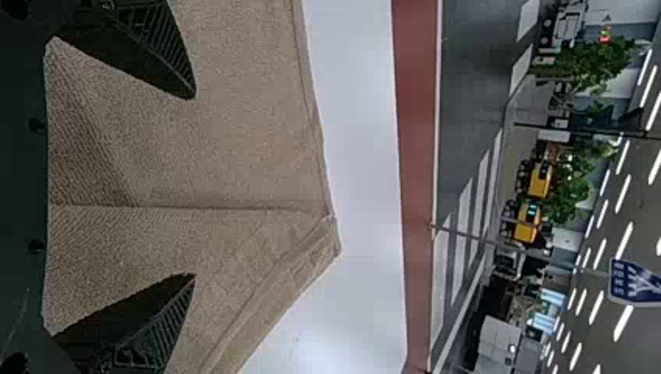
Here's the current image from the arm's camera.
> If I'm looking through this camera, how far away is the point at (455, 77)? Use meters. No need to be exact.
3.3 meters
> Which is closer: the point at (604, 153), the point at (2, 170)?
the point at (2, 170)
> Which is nearer to the camera, would you say: the point at (5, 130) or the point at (435, 80)?
the point at (5, 130)
> For this image, determine the depth of the point at (487, 142). Use meters. No need to be exact.
5.1 meters
> What distance is there between the point at (604, 153) and the point at (349, 354)? Use meters. No need to be exact.
12.5 meters
> Is the point at (349, 354) nearer than 0.26 meters to the camera or not? True or false?
false
